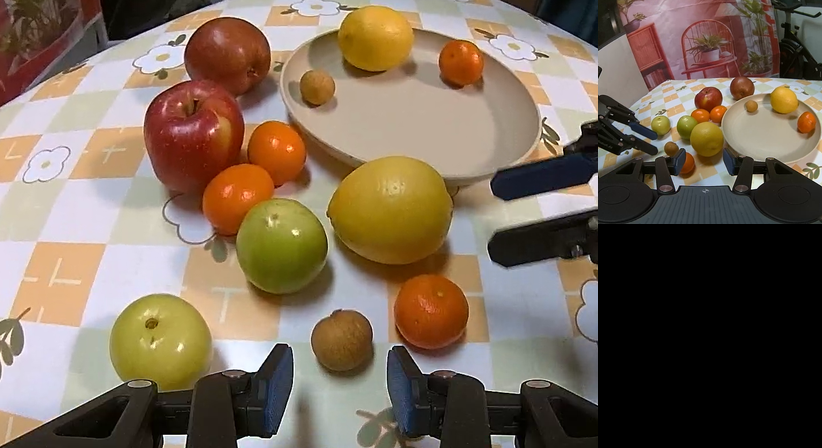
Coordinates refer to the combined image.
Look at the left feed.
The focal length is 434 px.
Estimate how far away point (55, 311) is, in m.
0.203
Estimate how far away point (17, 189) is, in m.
0.251
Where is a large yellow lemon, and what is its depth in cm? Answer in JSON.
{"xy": [390, 208], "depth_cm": 19.9}
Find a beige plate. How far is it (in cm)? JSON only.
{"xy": [490, 135], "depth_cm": 30.3}
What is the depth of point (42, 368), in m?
0.184
